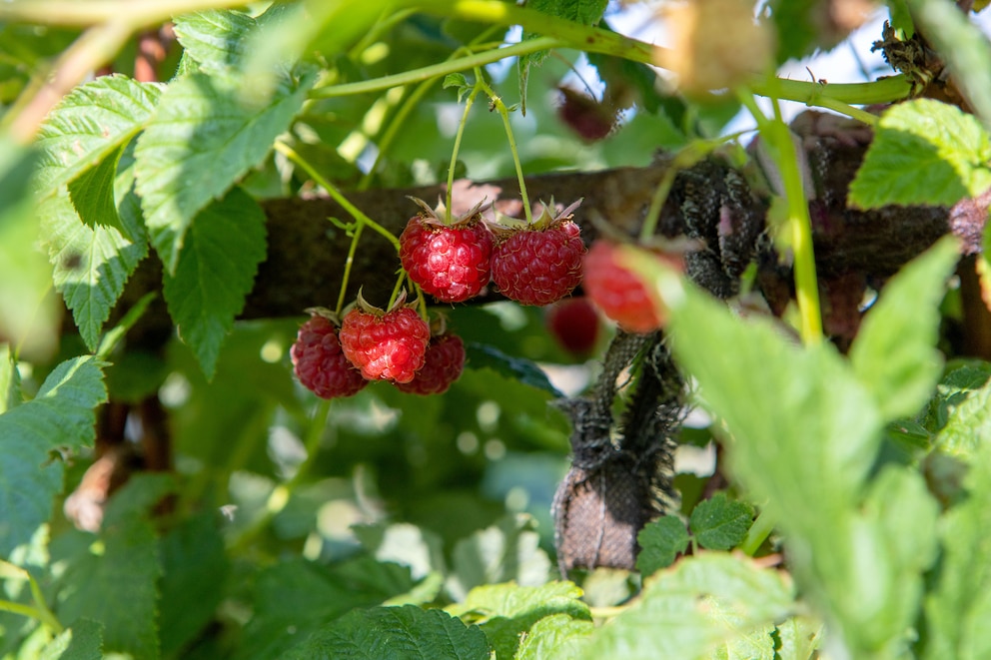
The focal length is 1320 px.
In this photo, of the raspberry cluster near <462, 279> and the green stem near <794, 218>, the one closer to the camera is the green stem.
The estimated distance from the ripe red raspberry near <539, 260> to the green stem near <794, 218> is seven centimetres.
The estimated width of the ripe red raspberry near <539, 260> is two centimetres.
